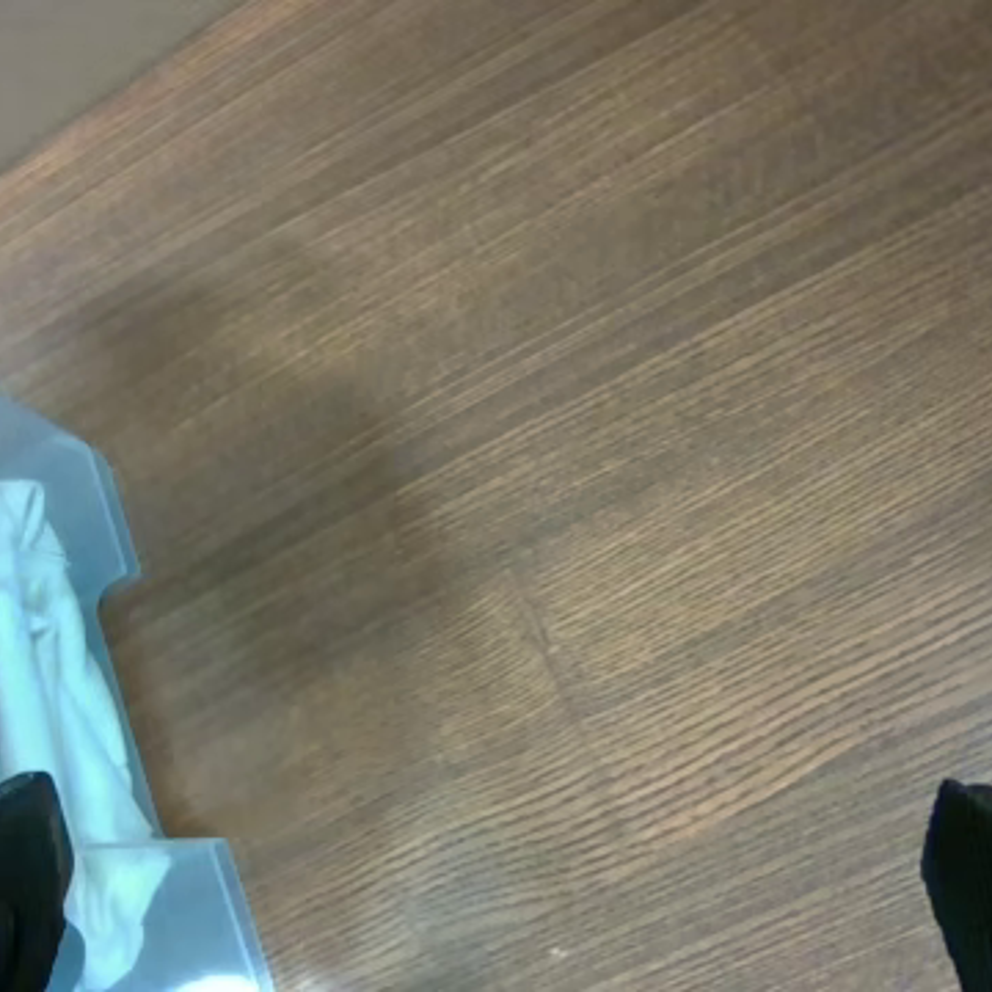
How big is the gap between the gripper tips and the cream garment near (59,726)? Roughly is fine. Answer: 23 centimetres, roughly.
